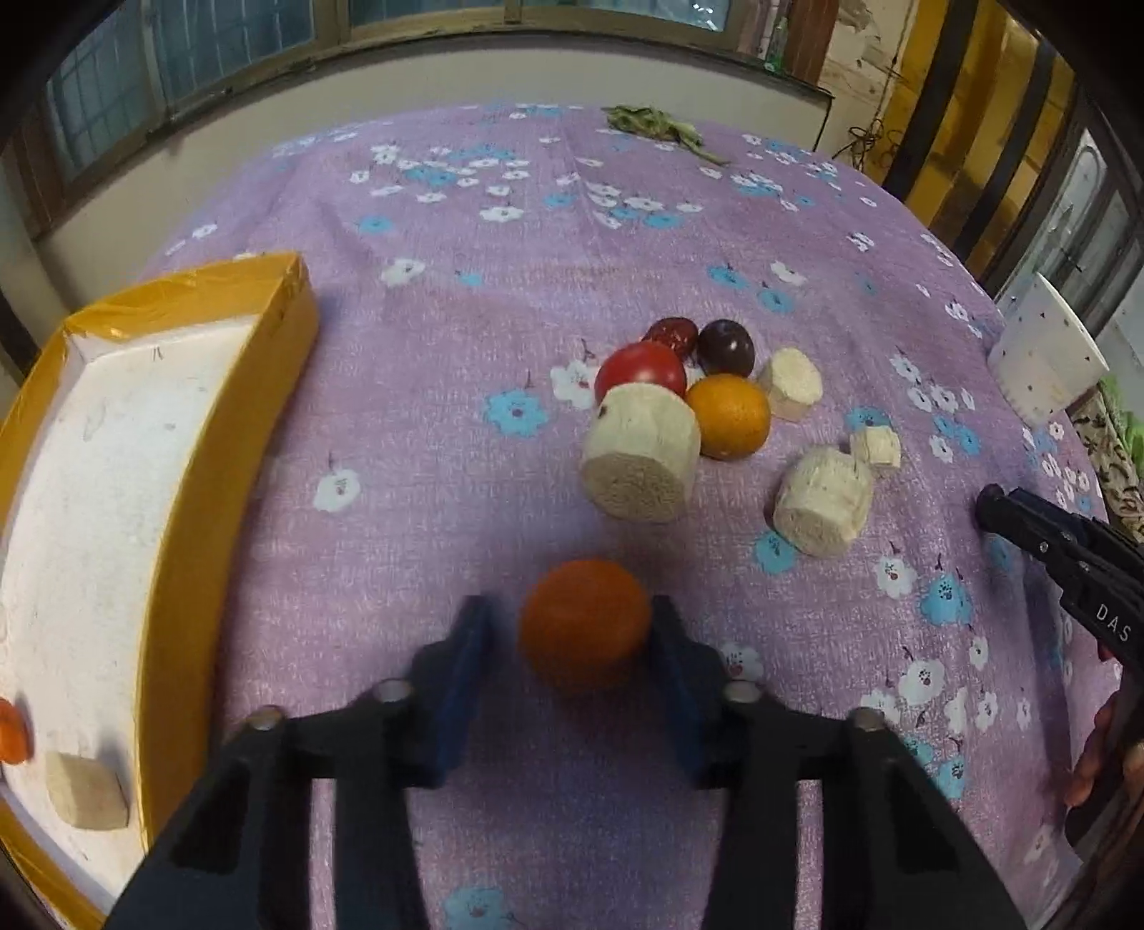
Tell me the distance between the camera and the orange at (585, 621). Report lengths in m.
0.098 m.
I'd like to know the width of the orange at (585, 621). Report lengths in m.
0.030 m.
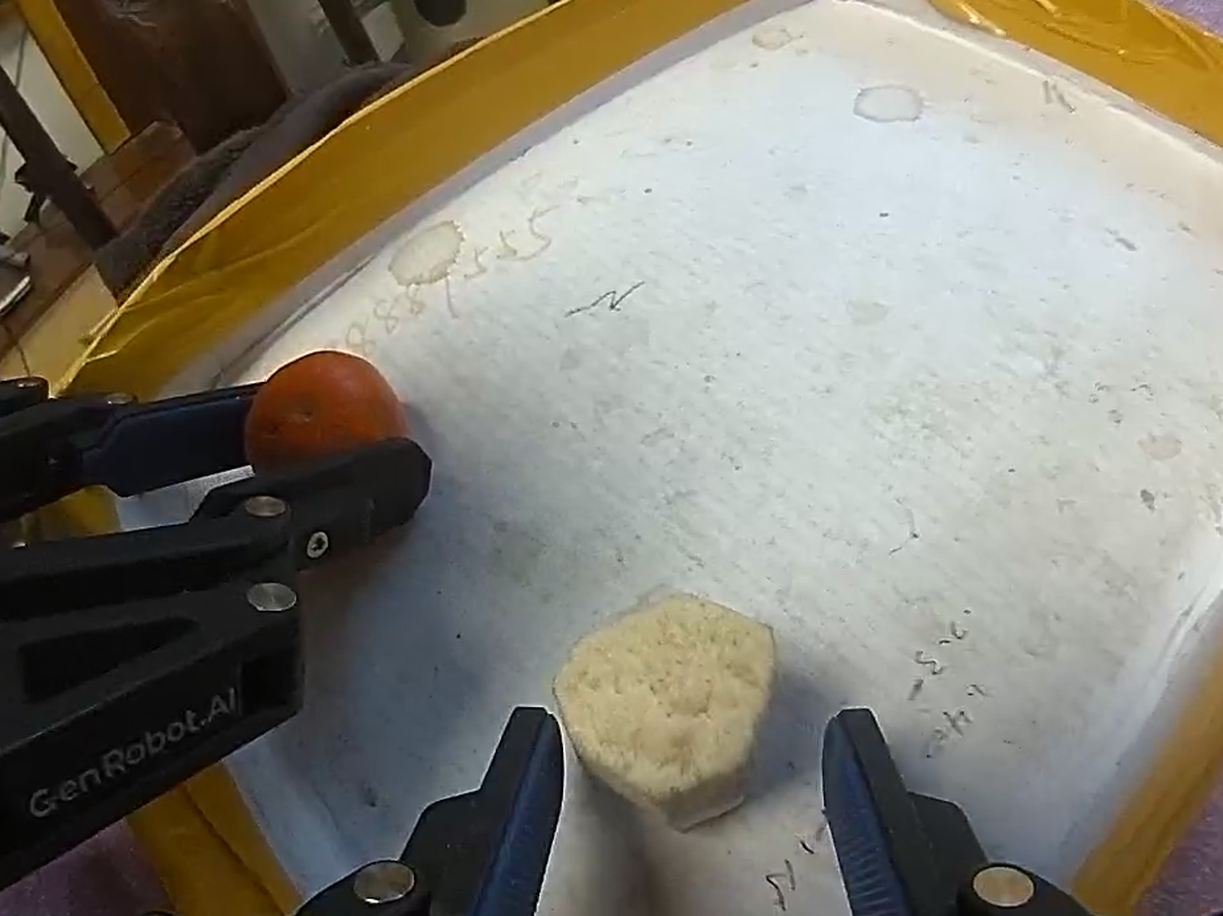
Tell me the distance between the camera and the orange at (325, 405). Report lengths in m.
0.151 m.
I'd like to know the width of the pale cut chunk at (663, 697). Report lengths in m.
0.029 m.
